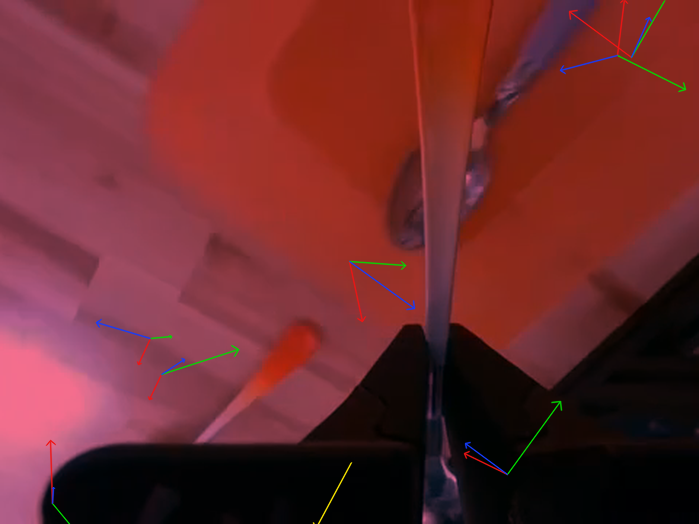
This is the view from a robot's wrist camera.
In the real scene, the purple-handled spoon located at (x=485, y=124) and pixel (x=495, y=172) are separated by 0.8 inches, point to point.
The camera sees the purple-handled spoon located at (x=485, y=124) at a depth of 6.9 inches.
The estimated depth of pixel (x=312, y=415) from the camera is 10.1 inches.
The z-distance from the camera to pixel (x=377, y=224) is 7.9 inches.
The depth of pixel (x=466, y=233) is 7.7 inches.
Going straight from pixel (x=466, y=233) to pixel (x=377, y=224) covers 1.5 inches.
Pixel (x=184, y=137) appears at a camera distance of 7.8 inches.
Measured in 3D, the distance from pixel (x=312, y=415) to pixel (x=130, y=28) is 7.7 inches.
